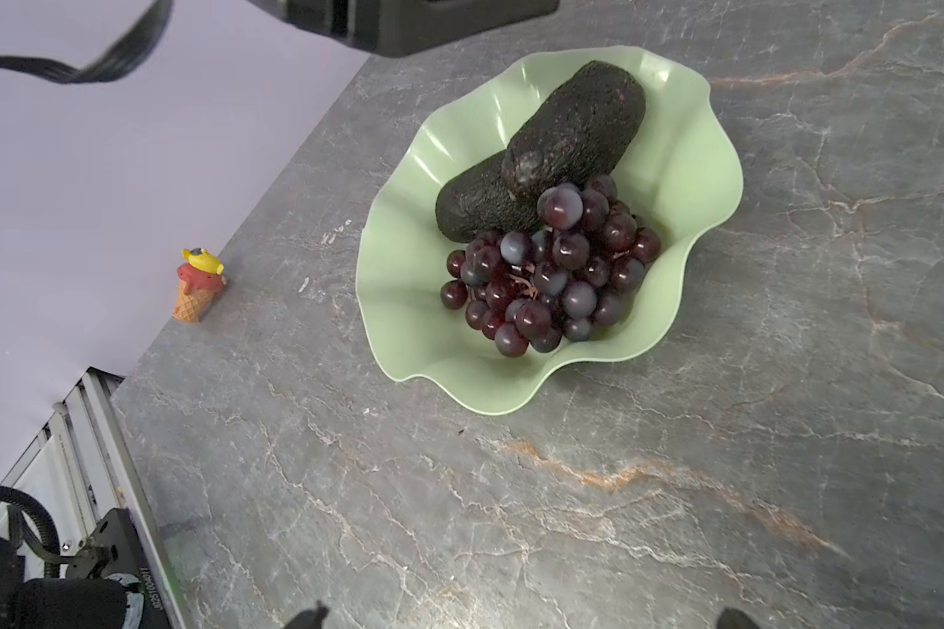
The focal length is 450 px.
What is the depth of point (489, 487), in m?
0.271
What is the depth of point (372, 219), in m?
0.299
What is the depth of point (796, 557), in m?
0.199
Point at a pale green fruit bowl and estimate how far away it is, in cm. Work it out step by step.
Pixel: (678, 175)
Opposite edges: (359, 305), (729, 140)
Span in the image = √((729 - 359)² + (305 - 140)²) = 405 px
True span ≈ 21.7 cm
Depth = focal length × true span / span in the image = 450 × 21.7 / 405 = 24.1 cm
